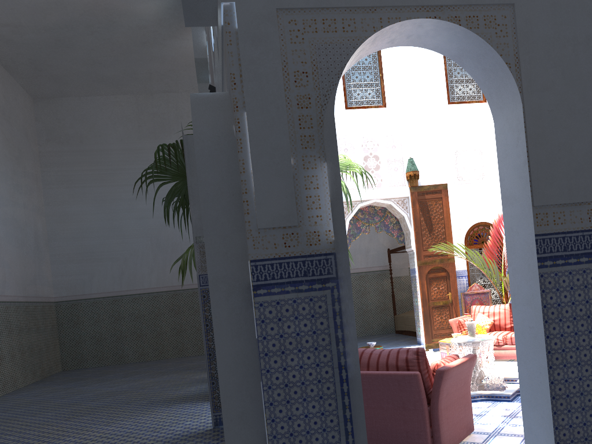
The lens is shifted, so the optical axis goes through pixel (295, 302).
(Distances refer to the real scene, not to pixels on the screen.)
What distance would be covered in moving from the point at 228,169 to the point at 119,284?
8593mm

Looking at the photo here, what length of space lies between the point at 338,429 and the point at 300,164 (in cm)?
95

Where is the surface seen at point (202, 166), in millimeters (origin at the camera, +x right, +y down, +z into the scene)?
(-332, -481, 1802)

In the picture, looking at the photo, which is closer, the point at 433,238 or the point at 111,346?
the point at 433,238

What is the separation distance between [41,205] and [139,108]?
8.65 feet

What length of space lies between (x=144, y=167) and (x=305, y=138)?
8.86 metres

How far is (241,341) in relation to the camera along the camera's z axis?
182cm

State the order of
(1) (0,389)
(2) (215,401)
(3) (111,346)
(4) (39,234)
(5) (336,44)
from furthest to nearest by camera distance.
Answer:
(3) (111,346), (4) (39,234), (1) (0,389), (2) (215,401), (5) (336,44)

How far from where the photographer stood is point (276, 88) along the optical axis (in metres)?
1.76

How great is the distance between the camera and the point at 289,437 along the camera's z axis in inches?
69.7

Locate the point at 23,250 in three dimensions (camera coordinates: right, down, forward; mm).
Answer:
(-4503, -860, 8383)

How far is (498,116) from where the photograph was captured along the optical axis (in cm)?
184

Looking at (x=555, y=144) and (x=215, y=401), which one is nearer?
(x=555, y=144)

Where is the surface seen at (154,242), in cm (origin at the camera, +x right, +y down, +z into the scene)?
(-276, -116, 989)

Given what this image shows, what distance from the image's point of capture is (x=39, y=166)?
377 inches

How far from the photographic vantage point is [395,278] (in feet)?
34.7

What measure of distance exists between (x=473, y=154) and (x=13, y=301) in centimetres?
744

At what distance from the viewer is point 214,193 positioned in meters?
1.81

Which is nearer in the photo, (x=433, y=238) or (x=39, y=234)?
(x=433, y=238)

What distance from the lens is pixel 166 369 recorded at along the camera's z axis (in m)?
8.16

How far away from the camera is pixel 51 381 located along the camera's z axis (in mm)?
8095

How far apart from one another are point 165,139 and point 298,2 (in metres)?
8.81

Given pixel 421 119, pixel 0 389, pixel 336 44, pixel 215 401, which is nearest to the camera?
pixel 336 44
